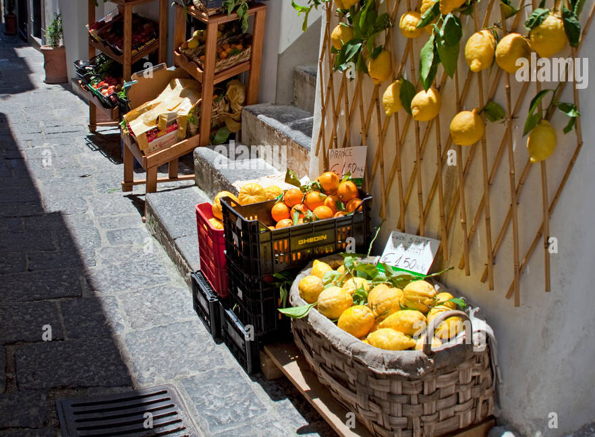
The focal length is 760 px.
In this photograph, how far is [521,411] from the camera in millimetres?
3381

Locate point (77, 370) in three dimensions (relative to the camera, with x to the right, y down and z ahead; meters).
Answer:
(-1.19, 0.82, 4.08)

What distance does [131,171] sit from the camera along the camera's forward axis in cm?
686

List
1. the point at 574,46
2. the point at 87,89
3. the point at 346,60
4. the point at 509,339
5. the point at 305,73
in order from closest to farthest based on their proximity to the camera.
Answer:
the point at 574,46
the point at 509,339
the point at 346,60
the point at 305,73
the point at 87,89

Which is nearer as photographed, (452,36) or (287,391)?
(452,36)

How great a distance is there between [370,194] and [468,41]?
1.22 metres

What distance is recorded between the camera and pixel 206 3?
598 cm

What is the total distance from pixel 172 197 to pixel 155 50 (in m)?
2.68

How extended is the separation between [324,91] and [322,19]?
0.42 meters

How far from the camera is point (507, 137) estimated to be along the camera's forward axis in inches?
123

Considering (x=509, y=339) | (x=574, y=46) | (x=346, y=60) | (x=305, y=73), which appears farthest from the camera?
(x=305, y=73)

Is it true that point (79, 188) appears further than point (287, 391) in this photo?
Yes

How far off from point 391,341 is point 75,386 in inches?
69.3

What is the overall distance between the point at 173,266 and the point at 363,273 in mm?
2095

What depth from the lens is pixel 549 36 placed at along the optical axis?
277cm

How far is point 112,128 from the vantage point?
898cm

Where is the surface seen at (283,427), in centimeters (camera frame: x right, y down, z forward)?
(-7, 101, 371)

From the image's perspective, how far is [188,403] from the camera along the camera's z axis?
3.86m

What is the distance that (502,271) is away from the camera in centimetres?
332

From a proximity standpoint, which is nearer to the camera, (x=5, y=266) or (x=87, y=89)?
(x=5, y=266)

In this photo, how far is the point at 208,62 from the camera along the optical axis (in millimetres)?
6246

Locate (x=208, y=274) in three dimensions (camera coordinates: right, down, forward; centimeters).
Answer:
(-53, 33, 451)

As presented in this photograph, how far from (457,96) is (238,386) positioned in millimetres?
1858
